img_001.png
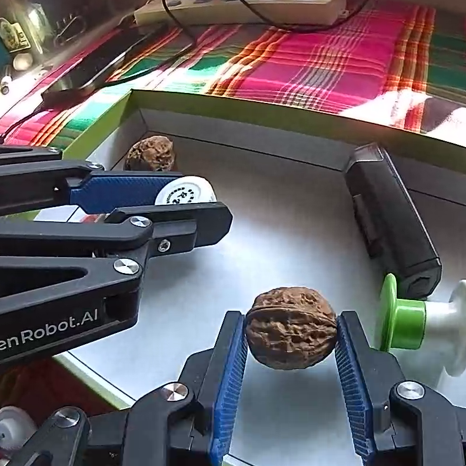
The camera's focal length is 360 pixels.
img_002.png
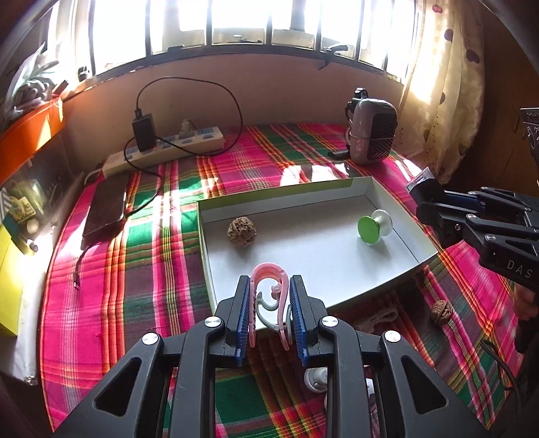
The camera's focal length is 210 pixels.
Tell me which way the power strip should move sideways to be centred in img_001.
Left.
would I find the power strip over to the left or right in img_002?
Left.
